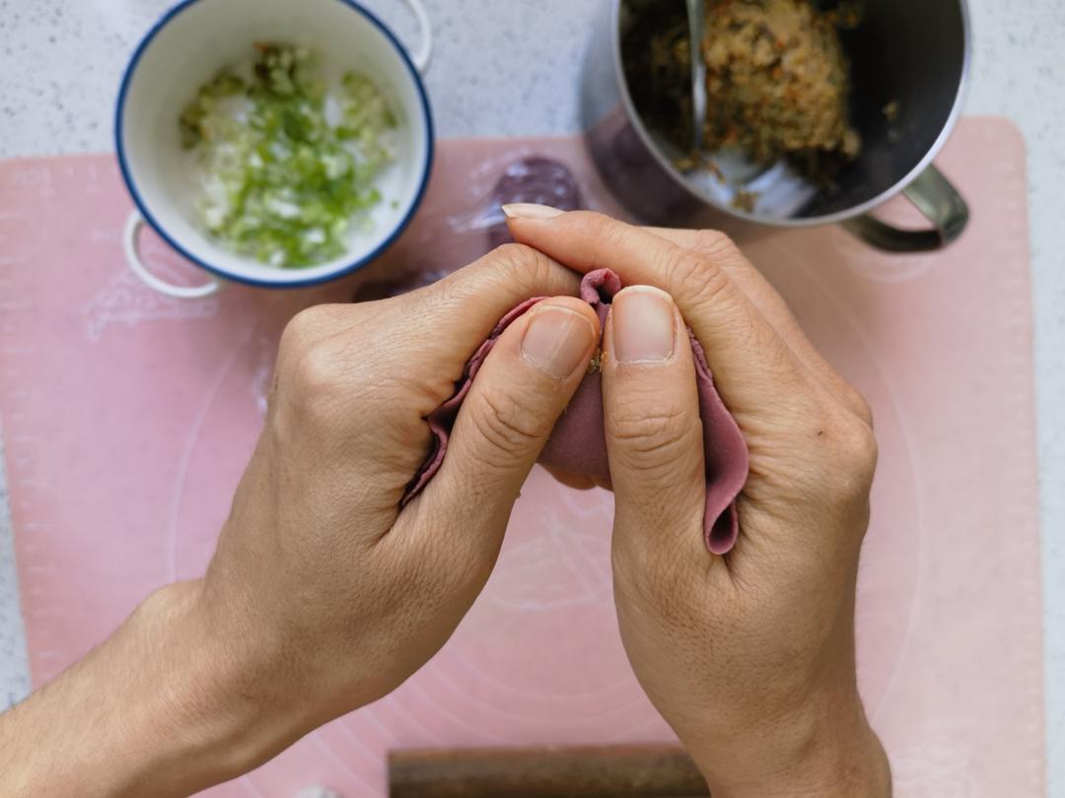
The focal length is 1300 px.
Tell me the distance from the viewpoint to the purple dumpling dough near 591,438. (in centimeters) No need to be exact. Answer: 30
